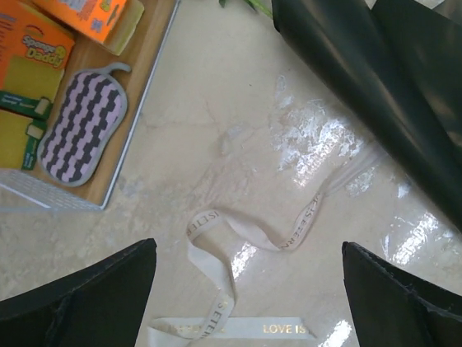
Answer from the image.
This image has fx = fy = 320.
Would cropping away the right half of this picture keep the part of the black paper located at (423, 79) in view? no
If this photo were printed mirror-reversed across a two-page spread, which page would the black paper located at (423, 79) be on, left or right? left
